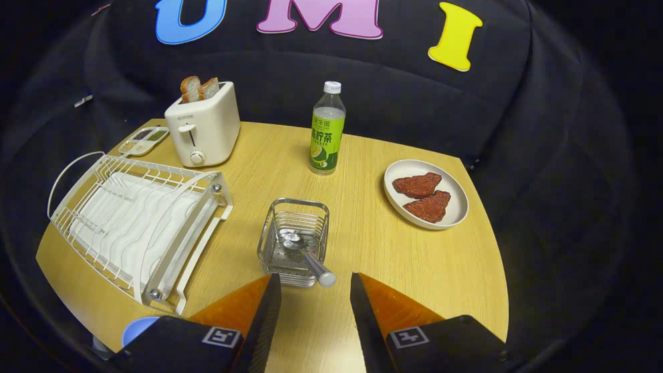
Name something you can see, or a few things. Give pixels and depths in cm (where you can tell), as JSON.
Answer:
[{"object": "toaster", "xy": [202, 125], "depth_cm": 34.9}, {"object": "white dish", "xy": [426, 194], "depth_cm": 42.4}, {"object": "green-labelled bottle", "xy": [327, 134], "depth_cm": 38.1}, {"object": "dish rack", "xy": [138, 224], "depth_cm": 27.3}, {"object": "wire basket", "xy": [294, 240]}]

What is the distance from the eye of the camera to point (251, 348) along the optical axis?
0.058m

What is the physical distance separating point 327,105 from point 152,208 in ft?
1.270

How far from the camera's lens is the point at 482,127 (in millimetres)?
619

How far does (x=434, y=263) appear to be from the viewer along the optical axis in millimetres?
314

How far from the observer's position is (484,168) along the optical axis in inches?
28.69

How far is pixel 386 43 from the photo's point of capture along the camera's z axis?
453 millimetres

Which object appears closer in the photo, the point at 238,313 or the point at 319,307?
the point at 238,313

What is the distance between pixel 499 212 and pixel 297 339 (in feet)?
2.705

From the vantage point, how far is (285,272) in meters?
0.235

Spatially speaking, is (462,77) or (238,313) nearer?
(238,313)

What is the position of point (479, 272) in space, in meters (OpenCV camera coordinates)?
(0.272, 0.175, 0.301)

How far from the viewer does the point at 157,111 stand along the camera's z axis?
613mm

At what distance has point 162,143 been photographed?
1.574ft

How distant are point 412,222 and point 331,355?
0.279m

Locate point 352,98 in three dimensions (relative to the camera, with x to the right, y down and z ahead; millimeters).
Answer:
(63, -294, 590)

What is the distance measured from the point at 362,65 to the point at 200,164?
0.501 metres

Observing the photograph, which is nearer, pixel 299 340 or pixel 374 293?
pixel 374 293
